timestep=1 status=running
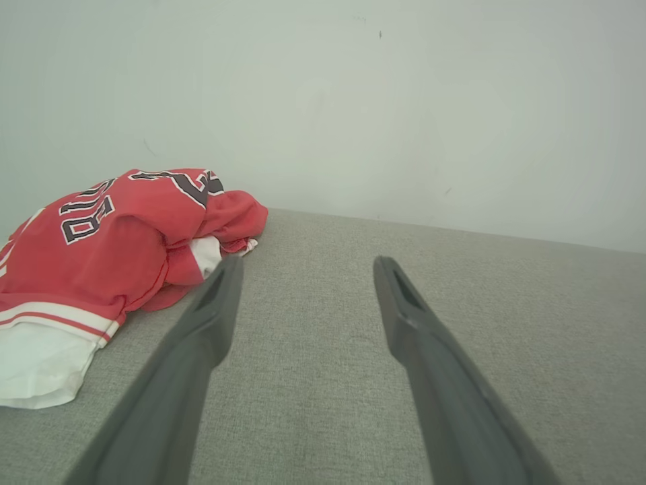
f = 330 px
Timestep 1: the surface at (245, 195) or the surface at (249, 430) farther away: the surface at (245, 195)
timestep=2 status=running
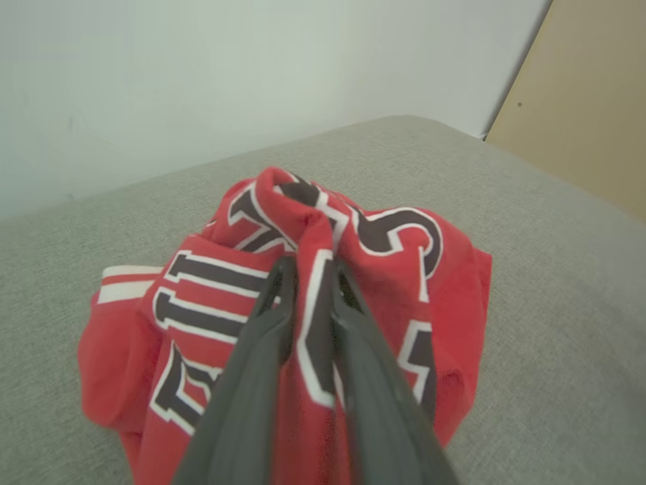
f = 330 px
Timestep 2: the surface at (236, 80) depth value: 47.7 centimeters
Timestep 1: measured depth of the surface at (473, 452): 5.6 centimeters
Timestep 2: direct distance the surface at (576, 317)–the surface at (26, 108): 56.3 centimeters
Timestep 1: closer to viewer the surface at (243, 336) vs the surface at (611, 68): the surface at (243, 336)
